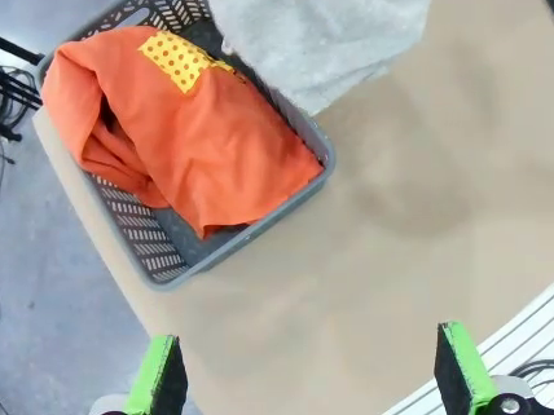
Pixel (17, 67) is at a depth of 162 centimetres.
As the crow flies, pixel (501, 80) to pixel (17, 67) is 176 centimetres.
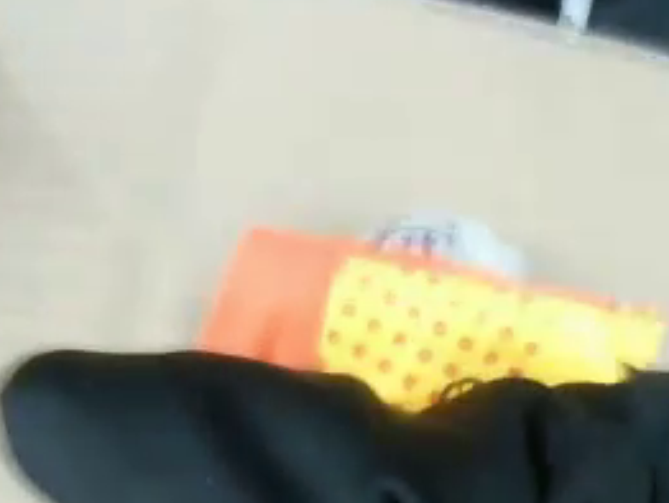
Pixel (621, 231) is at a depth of 45 centimetres.
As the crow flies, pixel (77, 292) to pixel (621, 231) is 28 centimetres.
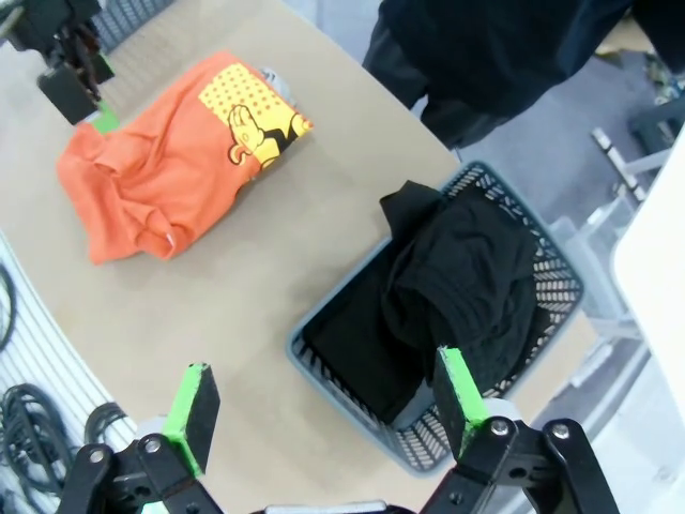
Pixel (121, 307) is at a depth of 48 centimetres.
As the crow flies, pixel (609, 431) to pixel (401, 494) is 147 centimetres.
